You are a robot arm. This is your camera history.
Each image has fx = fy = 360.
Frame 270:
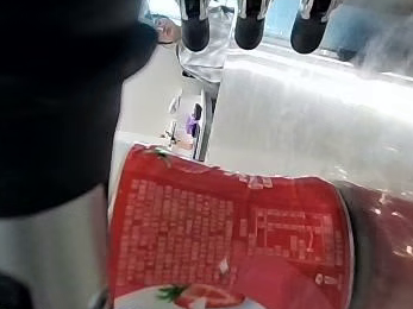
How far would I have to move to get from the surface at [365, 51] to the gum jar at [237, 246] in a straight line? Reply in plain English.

Approximately 0.130 m.

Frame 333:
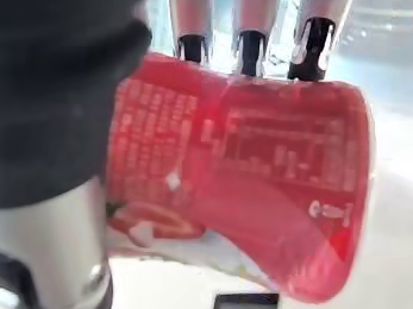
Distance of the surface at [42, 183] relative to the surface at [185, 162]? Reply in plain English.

Looks like 0.041 m.

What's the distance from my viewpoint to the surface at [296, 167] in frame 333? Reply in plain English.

That's 0.095 m.

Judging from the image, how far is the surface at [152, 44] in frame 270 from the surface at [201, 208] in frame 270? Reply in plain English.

My estimate is 0.083 m.

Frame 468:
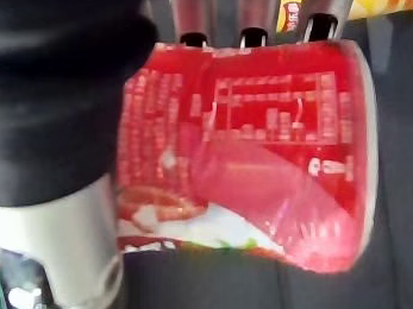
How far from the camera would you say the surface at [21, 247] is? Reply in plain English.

That's 0.069 m.

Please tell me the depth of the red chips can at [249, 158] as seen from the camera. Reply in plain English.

It's roughly 0.094 m from the lens.

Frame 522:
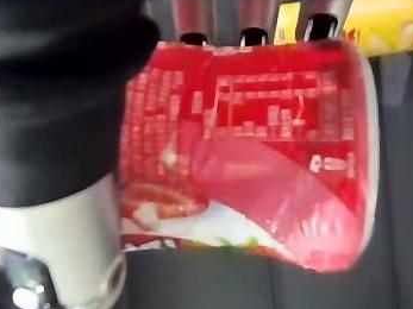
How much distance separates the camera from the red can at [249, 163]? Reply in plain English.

It's about 0.096 m away.

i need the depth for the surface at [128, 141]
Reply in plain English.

It's roughly 0.097 m from the lens.

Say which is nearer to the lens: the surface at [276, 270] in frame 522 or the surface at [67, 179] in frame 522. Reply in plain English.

The surface at [67, 179] in frame 522 sits closer.

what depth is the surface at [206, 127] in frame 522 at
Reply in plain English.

Maybe 0.098 m.

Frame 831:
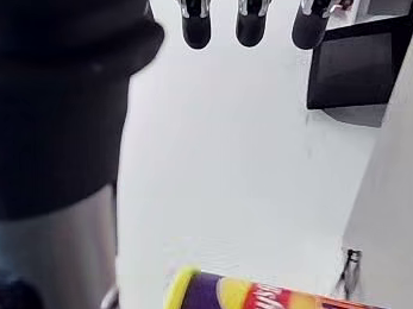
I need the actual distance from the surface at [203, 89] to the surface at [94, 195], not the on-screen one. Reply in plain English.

My estimate is 0.947 m.

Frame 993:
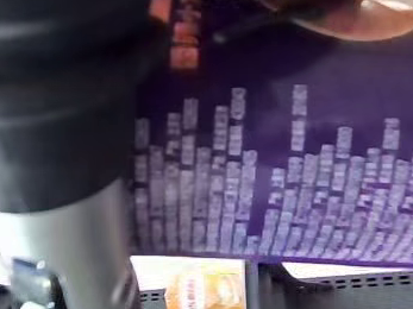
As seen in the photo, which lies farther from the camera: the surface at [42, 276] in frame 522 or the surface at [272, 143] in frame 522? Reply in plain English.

I'd go with the surface at [272, 143] in frame 522.

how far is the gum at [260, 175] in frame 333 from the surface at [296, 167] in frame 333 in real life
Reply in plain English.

Straight line: 0.009 m.

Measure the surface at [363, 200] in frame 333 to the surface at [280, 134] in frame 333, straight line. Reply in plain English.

About 0.026 m apart.

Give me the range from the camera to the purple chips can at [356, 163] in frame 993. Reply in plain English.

It's about 0.081 m away.

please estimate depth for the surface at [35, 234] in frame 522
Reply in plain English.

0.068 m from the camera.

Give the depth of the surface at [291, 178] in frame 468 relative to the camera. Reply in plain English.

0.093 m.

